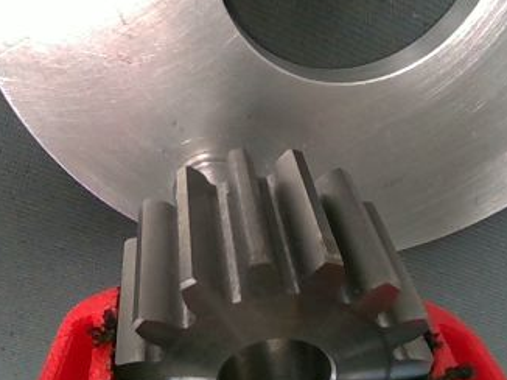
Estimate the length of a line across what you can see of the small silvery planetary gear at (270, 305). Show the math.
Physical size ≈ 3.9 cm
Edge pixels: (124, 379), (391, 245)
Apparent size = √((391 - 124)² + (379 - 245)²) = 299 px
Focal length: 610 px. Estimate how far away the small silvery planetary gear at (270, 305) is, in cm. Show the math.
Distance = focal length × physical size / apparent size = 610 × 3.9 / 299 = 8.0 cm
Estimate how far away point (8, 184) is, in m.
0.127
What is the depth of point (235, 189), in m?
0.081
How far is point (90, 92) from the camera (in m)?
0.113
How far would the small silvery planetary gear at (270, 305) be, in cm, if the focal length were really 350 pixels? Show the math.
Distance = focal length × physical size / apparent size = 350 × 3.9 / 299 = 4.6 cm
